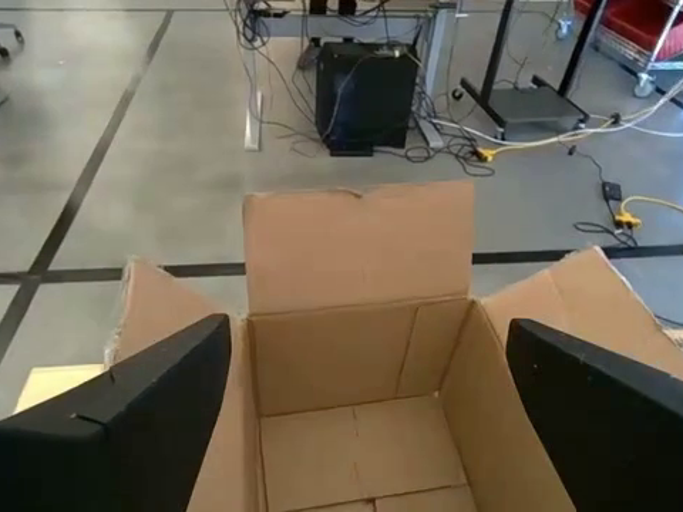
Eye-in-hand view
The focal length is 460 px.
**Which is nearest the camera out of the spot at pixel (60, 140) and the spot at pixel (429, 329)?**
The spot at pixel (429, 329), I think.

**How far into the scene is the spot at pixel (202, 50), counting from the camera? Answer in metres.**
I'd say 3.48 m.

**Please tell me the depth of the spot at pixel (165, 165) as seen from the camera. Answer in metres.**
Looks like 2.32 m.

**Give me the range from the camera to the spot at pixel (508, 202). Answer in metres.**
I'd estimate 2.25 m.

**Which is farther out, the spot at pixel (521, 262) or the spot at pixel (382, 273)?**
Looks like the spot at pixel (521, 262).

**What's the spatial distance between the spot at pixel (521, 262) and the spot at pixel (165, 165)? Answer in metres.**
They're about 1.76 m apart.

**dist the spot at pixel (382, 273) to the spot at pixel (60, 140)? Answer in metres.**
My estimate is 2.74 m.

